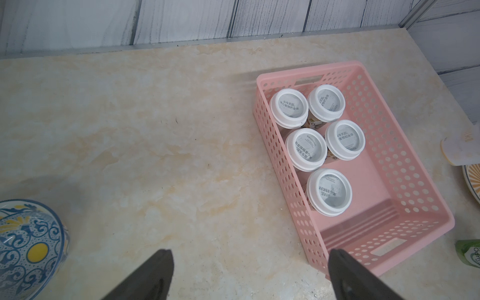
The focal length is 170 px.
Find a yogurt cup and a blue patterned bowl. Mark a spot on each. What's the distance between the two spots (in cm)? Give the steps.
Yogurt cup: at (344, 133), depth ≈ 29.8 cm
Blue patterned bowl: at (47, 251), depth ≈ 22.9 cm
Difference across the image ≈ 47.3 cm
Depth difference = 29.8 - 22.9 = 6.9 cm
Total distance = √(difference across the image² + depth difference²) = √(47.3² + 6.9²) = 47.8 cm
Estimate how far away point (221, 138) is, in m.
0.34
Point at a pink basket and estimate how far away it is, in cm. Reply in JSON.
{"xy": [397, 216], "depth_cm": 34.7}
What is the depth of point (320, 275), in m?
0.29
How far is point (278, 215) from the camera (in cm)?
30.9
